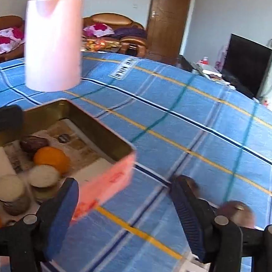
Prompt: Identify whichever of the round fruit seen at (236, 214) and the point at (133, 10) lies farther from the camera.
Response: The point at (133, 10).

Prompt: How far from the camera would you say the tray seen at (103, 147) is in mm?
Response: About 245mm.

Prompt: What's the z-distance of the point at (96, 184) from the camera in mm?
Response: About 165mm.

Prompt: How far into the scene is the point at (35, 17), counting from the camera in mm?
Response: About 284mm.

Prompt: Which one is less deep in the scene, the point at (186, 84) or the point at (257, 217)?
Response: The point at (257, 217).

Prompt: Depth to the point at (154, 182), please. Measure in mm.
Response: About 228mm.

